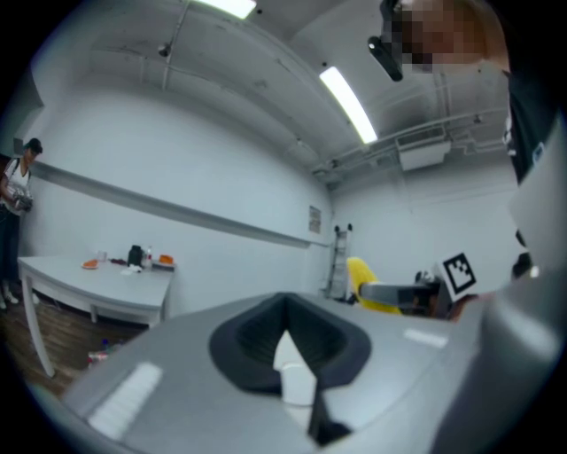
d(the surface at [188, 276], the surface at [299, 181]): 2.42 m
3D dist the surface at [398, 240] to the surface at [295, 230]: 1.98 m
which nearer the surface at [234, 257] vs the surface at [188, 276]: the surface at [188, 276]
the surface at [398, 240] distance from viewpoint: 2.07 m
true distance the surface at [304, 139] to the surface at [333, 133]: 0.58 m
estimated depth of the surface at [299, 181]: 2.59 m
